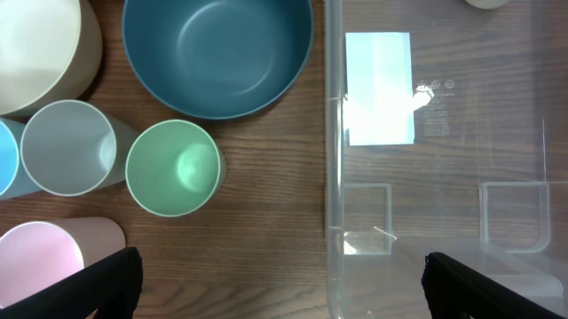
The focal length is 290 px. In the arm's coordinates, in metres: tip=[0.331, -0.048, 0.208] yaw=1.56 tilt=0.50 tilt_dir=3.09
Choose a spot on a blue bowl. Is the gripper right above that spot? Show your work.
Blue bowl: at (217, 51)
Going straight down, the gripper lands at: (280, 200)
Gap right in the picture ~ -0.070 m
Gap up in the picture ~ 0.162 m
Picture right, in the arm's axes = (cos(yaw), sin(yaw)) = (cos(1.56), sin(1.56)) = (0.011, 1.000)
Picture up, in the arm's axes = (-sin(yaw), cos(yaw)) = (-1.000, 0.011)
Move = gap right * picture right + gap up * picture up = -0.070 * (0.011, 1.000) + 0.162 * (-1.000, 0.011) = (-0.163, -0.068) m
New position = tip + move = (0.331, -0.048) + (-0.163, -0.068) = (0.168, -0.116) m
Length of the move = sqrt((-0.163)**2 + (-0.068)**2) = 0.177 m
Lined up (within 0.02 m)? 0.177 >= 0.02, so no
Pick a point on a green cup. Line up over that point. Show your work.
Green cup: at (176, 167)
Going straight down, the gripper lands at: (280, 200)
Gap right in the picture ~ -0.110 m
Gap up in the picture ~ 0.036 m
Picture right, in the arm's axes = (cos(yaw), sin(yaw)) = (cos(1.56), sin(1.56)) = (0.011, 1.000)
Picture up, in the arm's axes = (-sin(yaw), cos(yaw)) = (-1.000, 0.011)
Move = gap right * picture right + gap up * picture up = -0.110 * (0.011, 1.000) + 0.036 * (-1.000, 0.011) = (-0.037, -0.110) m
New position = tip + move = (0.331, -0.048) + (-0.037, -0.110) = (0.294, -0.158) m
Length of the move = sqrt((-0.037)**2 + (-0.110)**2) = 0.116 m
Already lined up (within 0.02 m)? 0.116 >= 0.02, so no
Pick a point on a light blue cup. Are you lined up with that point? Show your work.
Light blue cup: at (19, 185)
Going straight down, the gripper lands at: (280, 200)
Gap right in the picture ~ -0.215 m
Gap up in the picture ~ 0.018 m
Picture right, in the arm's axes = (cos(yaw), sin(yaw)) = (cos(1.56), sin(1.56)) = (0.011, 1.000)
Picture up, in the arm's axes = (-sin(yaw), cos(yaw)) = (-1.000, 0.011)
Move = gap right * picture right + gap up * picture up = -0.215 * (0.011, 1.000) + 0.018 * (-1.000, 0.011) = (-0.020, -0.215) m
New position = tip + move = (0.331, -0.048) + (-0.020, -0.215) = (0.311, -0.263) m
Length of the move = sqrt((-0.020)**2 + (-0.215)**2) = 0.216 m
Lined up (within 0.02 m)? 0.216 >= 0.02, so no
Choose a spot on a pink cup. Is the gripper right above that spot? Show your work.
Pink cup: at (48, 248)
Going straight down, the gripper lands at: (280, 200)
Gap right in the picture ~ -0.221 m
Gap up in the picture ~ -0.044 m
Picture right, in the arm's axes = (cos(yaw), sin(yaw)) = (cos(1.56), sin(1.56)) = (0.011, 1.000)
Picture up, in the arm's axes = (-sin(yaw), cos(yaw)) = (-1.000, 0.011)
Move = gap right * picture right + gap up * picture up = -0.221 * (0.011, 1.000) + (-0.044) * (-1.000, 0.011) = (0.042, -0.221) m
New position = tip + move = (0.331, -0.048) + (0.042, -0.221) = (0.373, -0.269) m
Length of the move = sqrt(0.042**2 + (-0.221)**2) = 0.225 m
Lined up (within 0.02 m)? 0.225 >= 0.02, so no
